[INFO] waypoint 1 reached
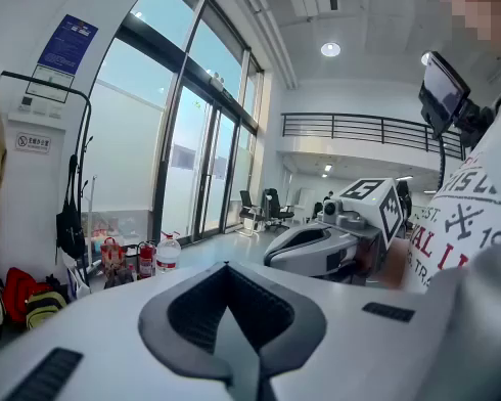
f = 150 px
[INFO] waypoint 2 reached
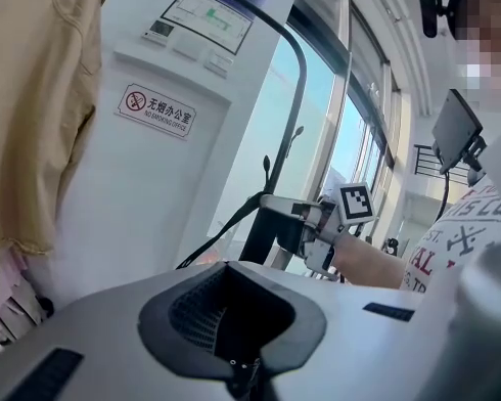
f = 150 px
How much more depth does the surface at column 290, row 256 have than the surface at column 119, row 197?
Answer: About 1.09 m.
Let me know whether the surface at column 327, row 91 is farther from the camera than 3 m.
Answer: Nope.
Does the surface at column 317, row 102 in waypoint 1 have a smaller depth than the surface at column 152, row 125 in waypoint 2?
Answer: Nope.
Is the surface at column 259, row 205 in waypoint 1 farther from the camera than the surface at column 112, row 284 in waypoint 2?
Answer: Yep.
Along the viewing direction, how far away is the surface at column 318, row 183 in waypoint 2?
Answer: About 1.36 m.
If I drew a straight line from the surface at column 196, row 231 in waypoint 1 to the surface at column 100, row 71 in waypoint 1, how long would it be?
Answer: About 2.56 m.
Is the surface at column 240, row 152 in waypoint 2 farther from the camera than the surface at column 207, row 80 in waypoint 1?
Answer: Nope.
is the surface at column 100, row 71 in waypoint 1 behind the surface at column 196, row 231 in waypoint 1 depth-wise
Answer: Nope.
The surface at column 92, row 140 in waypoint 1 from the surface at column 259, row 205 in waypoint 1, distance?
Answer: About 3.74 m.
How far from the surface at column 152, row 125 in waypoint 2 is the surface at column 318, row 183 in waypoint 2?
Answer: About 1.34 m.
